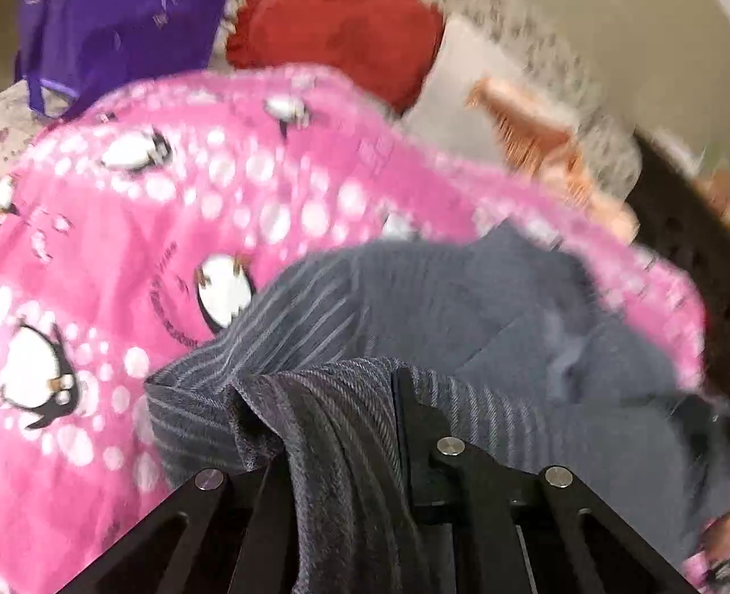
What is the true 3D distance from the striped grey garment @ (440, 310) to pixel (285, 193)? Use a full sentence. The Euclidean distance from the striped grey garment @ (440, 310) to pixel (285, 193) measures 10.9cm.
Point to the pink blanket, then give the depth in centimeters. (97, 243), 14.4cm
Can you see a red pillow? yes
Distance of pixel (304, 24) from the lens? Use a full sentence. Looking through the camera, pixel (304, 24) is about 50.4cm away.
